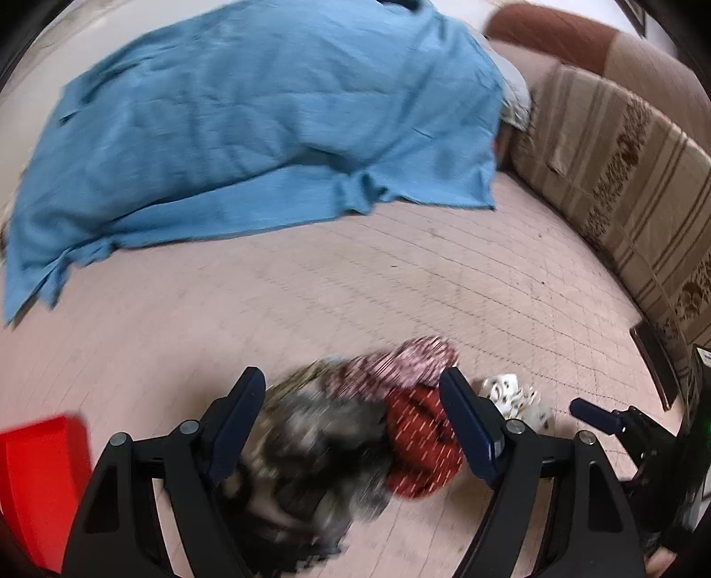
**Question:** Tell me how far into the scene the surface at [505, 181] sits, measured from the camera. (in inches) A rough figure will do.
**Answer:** approximately 19 in

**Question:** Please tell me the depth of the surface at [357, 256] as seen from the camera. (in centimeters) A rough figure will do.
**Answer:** approximately 31 cm

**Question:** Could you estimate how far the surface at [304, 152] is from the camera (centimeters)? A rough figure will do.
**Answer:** approximately 34 cm

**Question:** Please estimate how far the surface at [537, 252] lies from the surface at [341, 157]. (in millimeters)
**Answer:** approximately 326 mm

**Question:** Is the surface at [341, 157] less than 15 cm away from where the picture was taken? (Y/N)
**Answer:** N

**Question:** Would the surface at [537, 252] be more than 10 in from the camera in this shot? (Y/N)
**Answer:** Y

